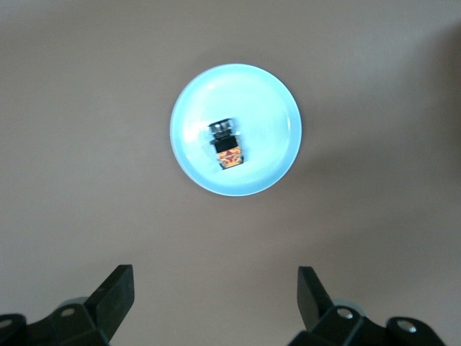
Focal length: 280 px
How do I reposition the tool tip sideways and up or down so it's aimed at the switch at column 227, row 147?
A. right by 0.1 inches and up by 3.2 inches
B. right by 0.1 inches and down by 3.2 inches
-> A. right by 0.1 inches and up by 3.2 inches
How do I reposition the tool tip sideways and up or down so it's aimed at the plate at column 269, row 122?
A. left by 2.5 inches and up by 4.6 inches
B. right by 2.5 inches and down by 4.6 inches
C. left by 2.5 inches and down by 4.6 inches
D. right by 2.5 inches and up by 4.6 inches
-> D. right by 2.5 inches and up by 4.6 inches
What is the remaining forward travel for the fingers to reach the switch at column 227, row 147?
A. 4.4 inches
B. 9.0 inches
C. 2.1 inches
-> B. 9.0 inches
What's the approach-axis offset to the plate at column 269, row 122 from the fingertips?
A. 9.9 inches
B. 21.4 inches
-> A. 9.9 inches
